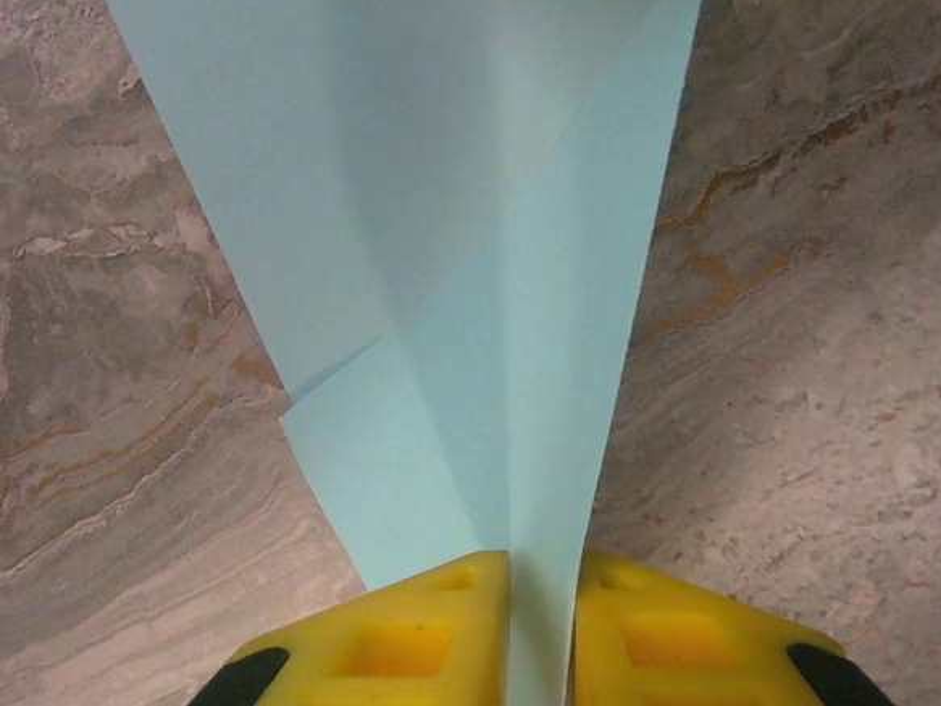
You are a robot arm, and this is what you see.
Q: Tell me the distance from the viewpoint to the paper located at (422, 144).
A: 11.0 cm
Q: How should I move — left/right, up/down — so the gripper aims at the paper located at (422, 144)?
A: left 2.0 cm, up 5.6 cm
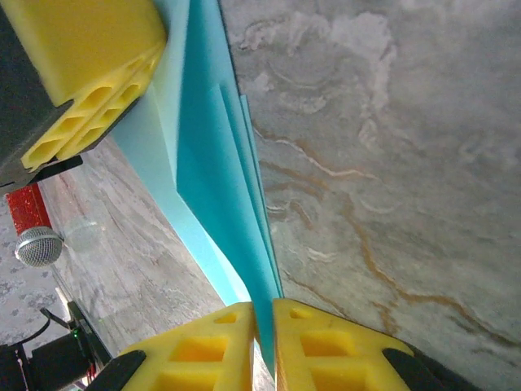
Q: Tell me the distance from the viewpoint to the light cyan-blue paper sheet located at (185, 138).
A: 10.9 cm
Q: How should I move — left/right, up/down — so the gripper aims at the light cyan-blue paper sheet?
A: left 2.7 cm, up 4.3 cm
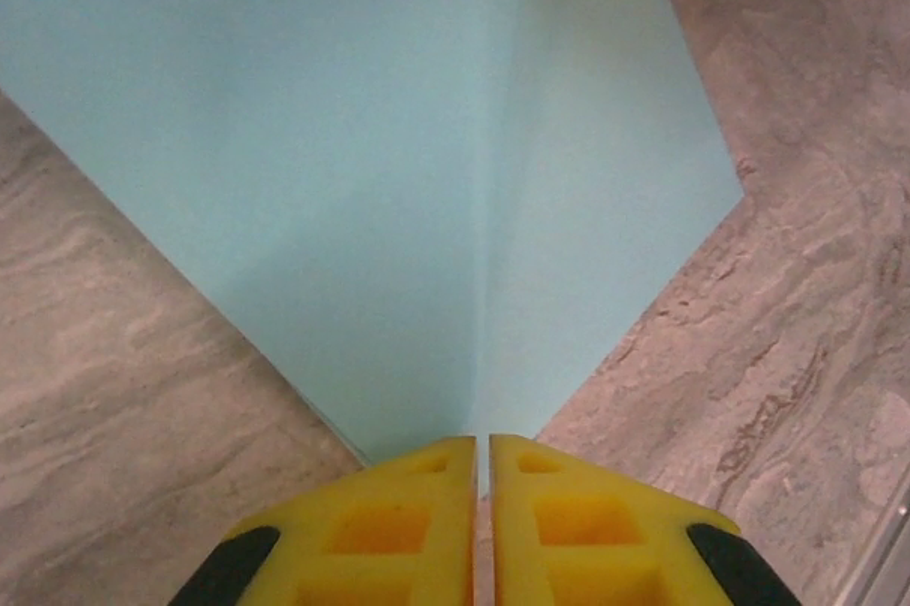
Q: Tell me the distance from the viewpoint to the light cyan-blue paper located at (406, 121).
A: 8.8 cm
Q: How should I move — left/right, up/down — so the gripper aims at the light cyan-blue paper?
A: left 1.1 cm, up 5.0 cm
